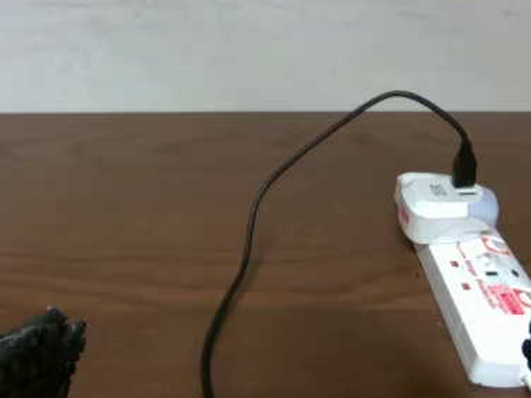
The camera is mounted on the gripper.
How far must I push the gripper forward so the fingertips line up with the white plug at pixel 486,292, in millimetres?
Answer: About 170 mm.
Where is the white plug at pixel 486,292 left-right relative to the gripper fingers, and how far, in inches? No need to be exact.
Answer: Approximately 5 in to the right.
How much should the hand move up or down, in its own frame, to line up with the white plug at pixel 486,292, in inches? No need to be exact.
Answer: It's 5 in down in the gripper's frame.
